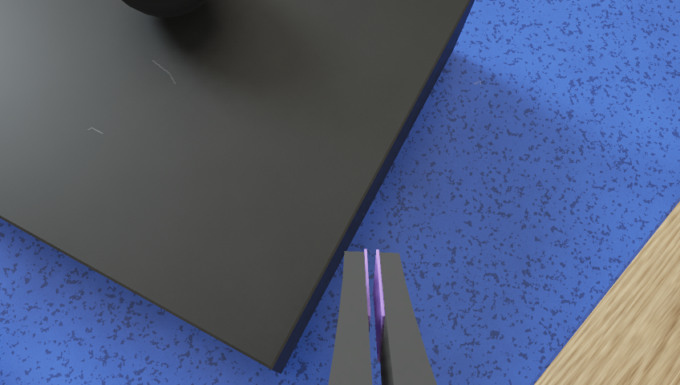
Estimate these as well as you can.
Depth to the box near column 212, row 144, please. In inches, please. 7.8
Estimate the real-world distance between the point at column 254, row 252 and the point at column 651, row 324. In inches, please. 41.7
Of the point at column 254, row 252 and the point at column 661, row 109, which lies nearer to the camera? point at column 254, row 252
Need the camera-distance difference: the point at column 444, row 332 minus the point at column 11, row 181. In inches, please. 2.3
